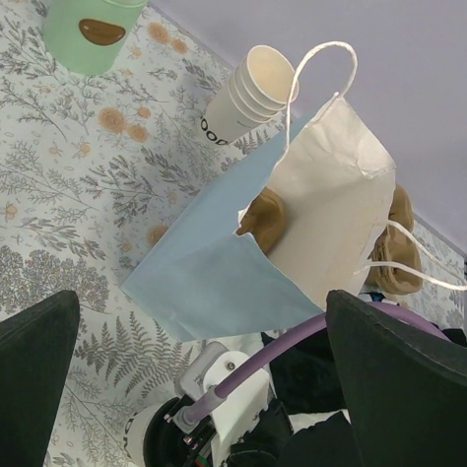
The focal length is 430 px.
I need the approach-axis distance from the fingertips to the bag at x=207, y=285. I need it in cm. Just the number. 15
